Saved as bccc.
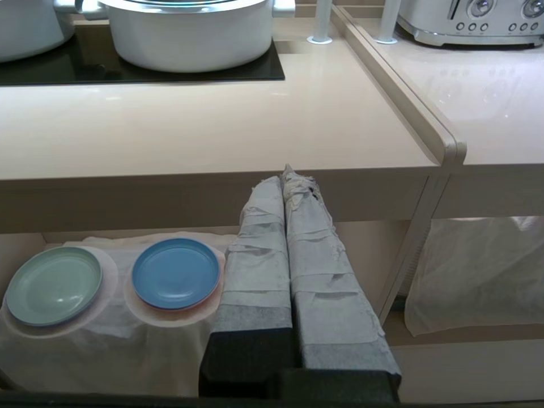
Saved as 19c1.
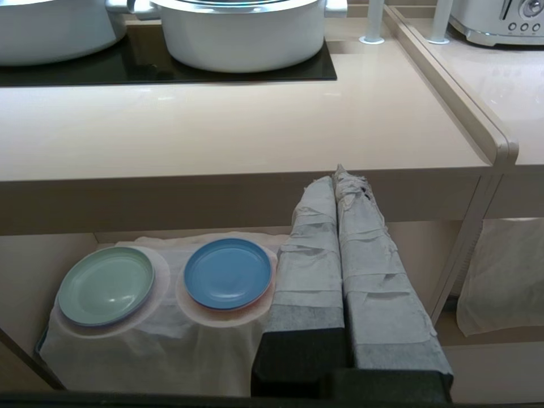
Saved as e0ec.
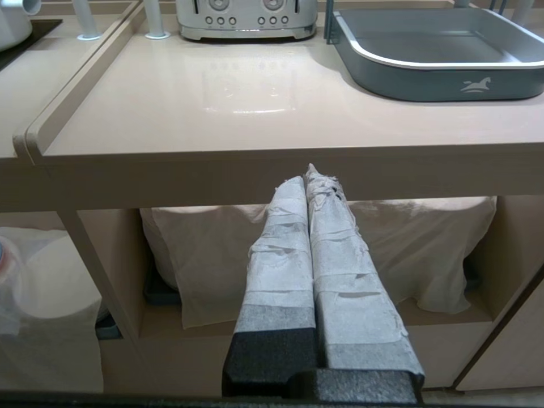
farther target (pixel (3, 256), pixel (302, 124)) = Pixel (3, 256)
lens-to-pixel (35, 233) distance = 969 millimetres
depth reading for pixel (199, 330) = 814 millimetres
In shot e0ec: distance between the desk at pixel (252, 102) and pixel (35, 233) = 760 millimetres
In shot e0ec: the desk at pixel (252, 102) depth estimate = 577 millimetres
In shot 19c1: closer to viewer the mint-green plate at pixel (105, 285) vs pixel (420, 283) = Pixel (420, 283)
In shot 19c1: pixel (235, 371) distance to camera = 772 millimetres
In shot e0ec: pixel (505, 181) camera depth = 533 millimetres
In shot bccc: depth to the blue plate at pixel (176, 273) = 818 millimetres
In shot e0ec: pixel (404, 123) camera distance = 523 millimetres
